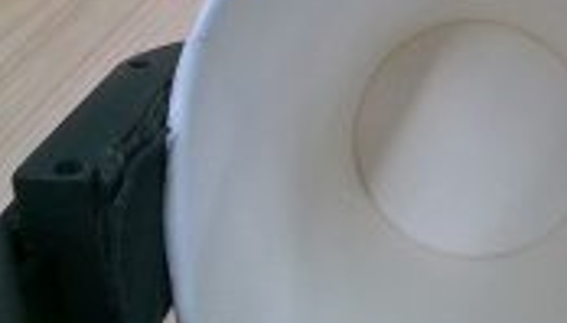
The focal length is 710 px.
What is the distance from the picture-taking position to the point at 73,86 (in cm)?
21.9

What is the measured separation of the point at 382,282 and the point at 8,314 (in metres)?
0.070

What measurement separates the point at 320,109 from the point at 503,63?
4.0cm

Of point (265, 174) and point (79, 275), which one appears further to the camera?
point (265, 174)

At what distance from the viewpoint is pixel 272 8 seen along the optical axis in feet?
0.285

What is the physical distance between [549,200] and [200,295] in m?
0.081

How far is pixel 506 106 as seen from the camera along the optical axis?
136 millimetres

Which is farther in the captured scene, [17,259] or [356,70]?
[356,70]

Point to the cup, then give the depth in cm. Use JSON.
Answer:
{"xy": [487, 161], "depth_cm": 14.0}

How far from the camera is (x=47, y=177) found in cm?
7.1

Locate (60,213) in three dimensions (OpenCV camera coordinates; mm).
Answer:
(-21, 5, 72)

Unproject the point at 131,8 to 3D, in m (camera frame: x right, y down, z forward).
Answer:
(-0.047, -0.048, 0.225)

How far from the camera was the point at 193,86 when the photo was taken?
0.266ft

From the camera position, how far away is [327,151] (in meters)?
0.128

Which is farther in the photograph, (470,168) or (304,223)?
(470,168)

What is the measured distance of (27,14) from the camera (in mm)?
224

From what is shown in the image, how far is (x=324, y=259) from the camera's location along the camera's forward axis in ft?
0.368
